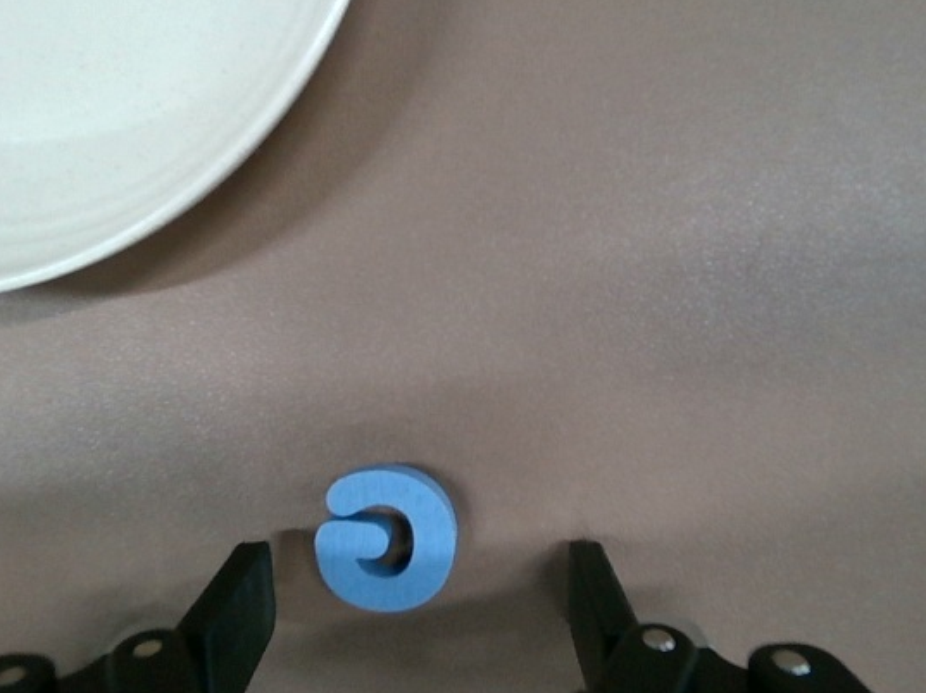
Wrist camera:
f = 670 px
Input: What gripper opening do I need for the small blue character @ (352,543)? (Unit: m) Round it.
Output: 0.03 m
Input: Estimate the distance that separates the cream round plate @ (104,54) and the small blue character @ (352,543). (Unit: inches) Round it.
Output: 5 in
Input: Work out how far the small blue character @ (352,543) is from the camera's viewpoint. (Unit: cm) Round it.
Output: 15 cm
